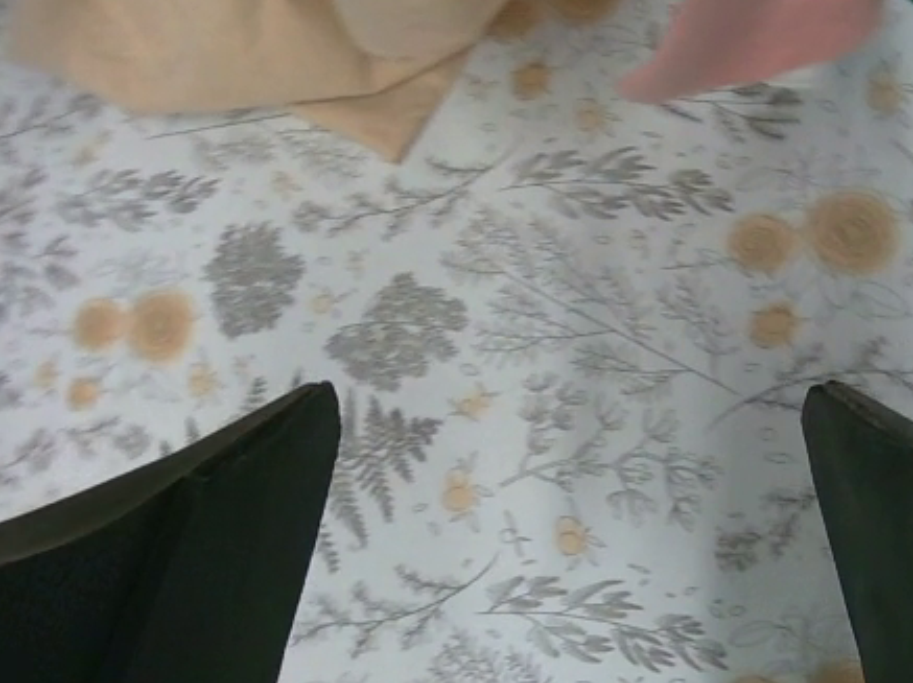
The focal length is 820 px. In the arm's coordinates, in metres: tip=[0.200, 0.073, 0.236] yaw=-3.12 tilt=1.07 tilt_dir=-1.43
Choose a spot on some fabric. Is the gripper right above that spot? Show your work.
Fabric: at (199, 13)
Going straight down, the gripper lands at: (695, 429)
Offset right in the image ≈ -0.220 m
Offset up in the image ≈ 0.195 m
Image right, in the arm's axes = (cos(yaw), sin(yaw)) = (cos(-3.12), sin(-3.12)) = (-1.000, -0.022)
Image up, in the arm's axes = (-sin(yaw), cos(yaw)) = (0.022, -1.000)
Move = offset right * image right + offset up * image up = -0.220 * (-1.000, -0.022) + 0.195 * (0.022, -1.000) = (0.224, -0.190) m
Target = tip + move = (0.200, 0.073) + (0.224, -0.190) = (0.424, -0.117) m
Length of the move = sqrt(0.224^2 + (-0.190)^2) = 0.294 m
Lined up (within 0.02 m)? 0.294 >= 0.02, so no
